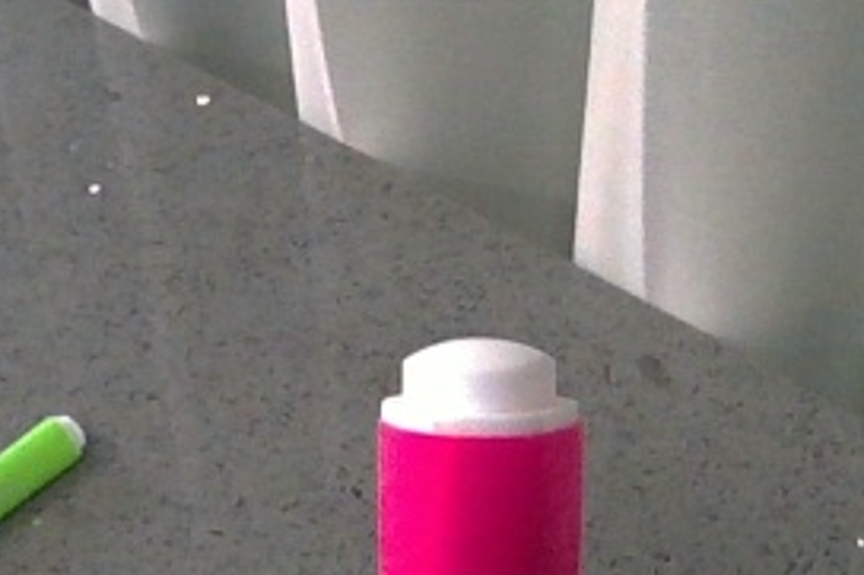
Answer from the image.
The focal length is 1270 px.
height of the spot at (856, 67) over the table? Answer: around 8.7 cm
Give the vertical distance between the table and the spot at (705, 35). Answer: around 10.2 cm
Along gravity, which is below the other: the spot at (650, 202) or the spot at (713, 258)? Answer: the spot at (713, 258)
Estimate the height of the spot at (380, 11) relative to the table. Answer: around 6.6 cm
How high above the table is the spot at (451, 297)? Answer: around 0.0 cm
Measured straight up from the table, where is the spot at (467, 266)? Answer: around 0.0 cm
